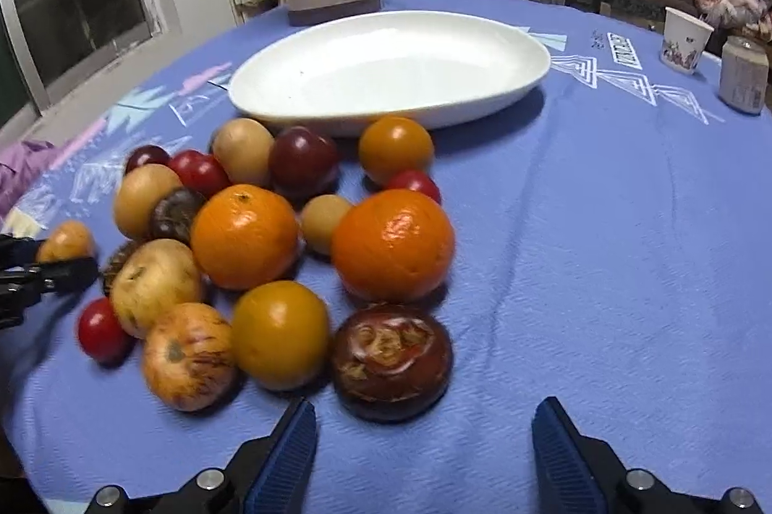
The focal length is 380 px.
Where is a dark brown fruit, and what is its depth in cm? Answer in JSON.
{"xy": [393, 354], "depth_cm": 11.9}
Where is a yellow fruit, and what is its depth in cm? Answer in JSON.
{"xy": [280, 323], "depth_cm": 11.4}
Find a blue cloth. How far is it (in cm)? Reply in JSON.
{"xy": [654, 265], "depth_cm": 16.1}
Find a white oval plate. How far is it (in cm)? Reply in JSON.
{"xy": [441, 70], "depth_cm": 27.5}
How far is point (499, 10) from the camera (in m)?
0.454
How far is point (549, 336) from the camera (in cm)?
14.2
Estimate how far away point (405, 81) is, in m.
0.262
